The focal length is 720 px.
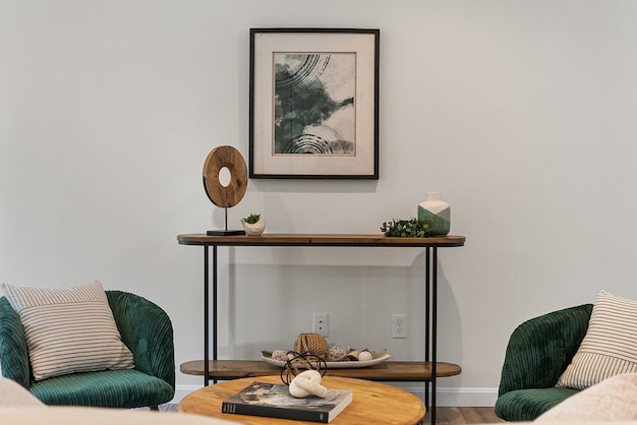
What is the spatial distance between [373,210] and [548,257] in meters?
0.92

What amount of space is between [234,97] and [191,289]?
39.8 inches

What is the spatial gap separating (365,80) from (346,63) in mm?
132

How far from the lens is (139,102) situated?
370cm

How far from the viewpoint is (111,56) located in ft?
12.1

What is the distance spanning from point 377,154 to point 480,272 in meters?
0.81

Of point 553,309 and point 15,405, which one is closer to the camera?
point 15,405

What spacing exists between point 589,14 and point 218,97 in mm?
1935

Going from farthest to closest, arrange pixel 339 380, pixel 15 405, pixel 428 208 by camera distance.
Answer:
pixel 428 208, pixel 339 380, pixel 15 405

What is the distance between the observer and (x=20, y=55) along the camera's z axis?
3687 mm

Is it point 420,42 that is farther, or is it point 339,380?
point 420,42

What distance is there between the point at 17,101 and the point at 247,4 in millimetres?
1281

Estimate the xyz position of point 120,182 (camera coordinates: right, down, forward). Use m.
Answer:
(-1.02, -0.15, 3.70)

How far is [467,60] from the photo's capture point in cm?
369

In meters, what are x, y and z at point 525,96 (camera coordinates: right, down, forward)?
(1.06, -0.59, 3.68)

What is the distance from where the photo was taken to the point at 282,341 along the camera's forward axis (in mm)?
3695

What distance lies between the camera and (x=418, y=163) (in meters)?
3.69

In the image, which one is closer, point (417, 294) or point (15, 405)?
point (15, 405)

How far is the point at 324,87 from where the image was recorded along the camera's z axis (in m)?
3.69

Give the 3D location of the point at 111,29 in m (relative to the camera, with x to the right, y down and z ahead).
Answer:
(-1.06, -0.94, 3.70)

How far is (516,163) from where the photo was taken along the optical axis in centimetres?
368

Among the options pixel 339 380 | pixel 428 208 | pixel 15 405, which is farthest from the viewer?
pixel 428 208

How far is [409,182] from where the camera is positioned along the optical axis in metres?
3.69
